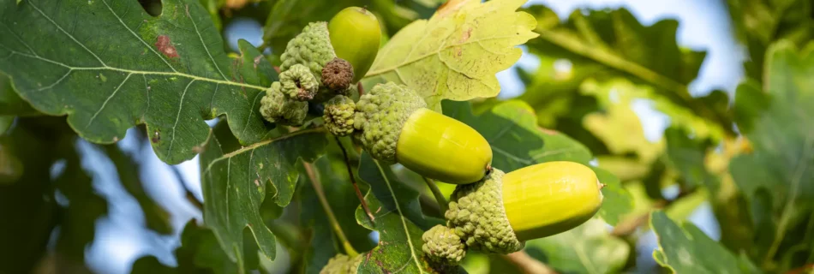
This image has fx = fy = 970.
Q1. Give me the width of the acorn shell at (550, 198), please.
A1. 1.4 cm

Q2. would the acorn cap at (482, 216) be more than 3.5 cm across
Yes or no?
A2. no

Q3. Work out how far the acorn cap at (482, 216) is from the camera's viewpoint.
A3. 19.6 cm

